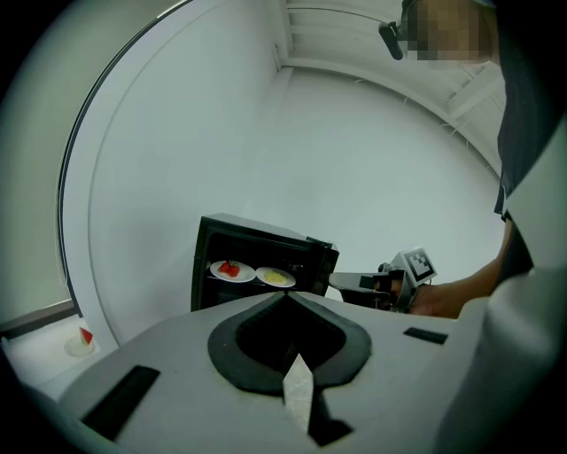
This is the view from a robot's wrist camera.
- does the point at (275, 109) exceed 90 inches in distance from the camera
- Nope
- Which of the two, the red food at (231, 269) or the yellow food at (276, 277), is further from the camera?
- The yellow food
- Estimate how far the point at (275, 109) lies from the red food at (231, 269) in the physical scene.
- 54.0 inches
- How far does the point at (242, 268) lie from the point of view of this shot?
- 18.0 inches
